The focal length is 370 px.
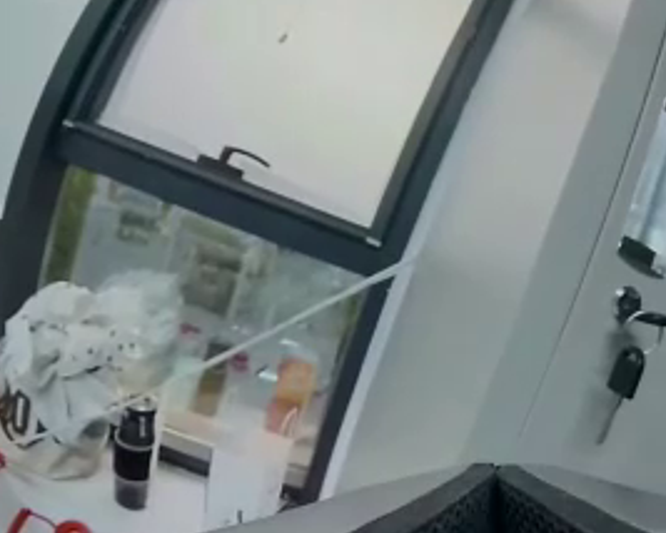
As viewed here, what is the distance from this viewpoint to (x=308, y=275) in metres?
0.923

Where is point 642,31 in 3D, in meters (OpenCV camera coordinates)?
(0.166, -0.148, 0.151)

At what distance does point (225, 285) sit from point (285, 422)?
366mm

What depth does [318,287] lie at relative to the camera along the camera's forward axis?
924mm

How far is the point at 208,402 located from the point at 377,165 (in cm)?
71.8

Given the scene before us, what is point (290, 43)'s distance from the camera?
2.841ft

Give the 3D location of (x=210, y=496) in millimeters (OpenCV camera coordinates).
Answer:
(-247, 404, 660)

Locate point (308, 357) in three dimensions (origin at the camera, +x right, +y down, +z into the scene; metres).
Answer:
(-0.066, 0.221, 0.951)

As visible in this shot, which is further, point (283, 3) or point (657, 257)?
point (283, 3)

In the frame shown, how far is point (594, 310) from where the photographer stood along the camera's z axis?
16.5 cm

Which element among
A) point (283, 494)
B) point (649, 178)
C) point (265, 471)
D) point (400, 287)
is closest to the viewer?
point (649, 178)

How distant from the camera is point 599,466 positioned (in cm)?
17.0

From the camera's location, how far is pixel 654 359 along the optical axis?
0.163 metres

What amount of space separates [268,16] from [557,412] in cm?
101.4

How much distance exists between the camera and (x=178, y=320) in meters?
0.968

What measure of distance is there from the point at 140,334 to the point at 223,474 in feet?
1.529

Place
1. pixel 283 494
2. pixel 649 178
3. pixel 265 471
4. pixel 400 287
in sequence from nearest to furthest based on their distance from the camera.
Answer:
pixel 649 178, pixel 265 471, pixel 400 287, pixel 283 494

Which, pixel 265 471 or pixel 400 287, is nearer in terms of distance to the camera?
pixel 265 471

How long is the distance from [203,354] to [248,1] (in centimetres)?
84.8

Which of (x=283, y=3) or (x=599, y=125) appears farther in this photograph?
(x=283, y=3)

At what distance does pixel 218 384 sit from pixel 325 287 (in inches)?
14.73

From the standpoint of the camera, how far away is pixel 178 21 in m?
0.900

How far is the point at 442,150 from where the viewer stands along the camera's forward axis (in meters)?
0.816
